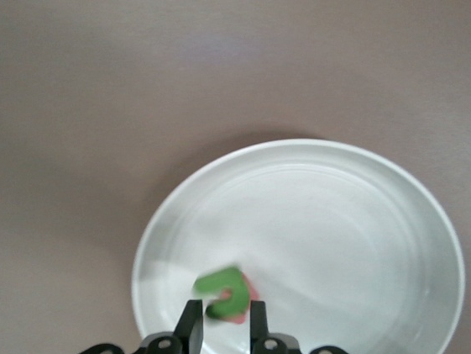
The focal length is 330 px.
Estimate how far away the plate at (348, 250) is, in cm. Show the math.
Actual span ~ 18.6 cm
Edge pixels: (150, 221), (464, 286)
Span in the image = sqrt((464 - 150)**2 + (286 - 221)**2) = 321 px
Distance = focal length * actual span / span in the image = 330 * 18.6 / 321 = 19.1 cm
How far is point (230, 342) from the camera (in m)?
0.23
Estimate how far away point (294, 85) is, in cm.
18.6
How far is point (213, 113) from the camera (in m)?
0.19
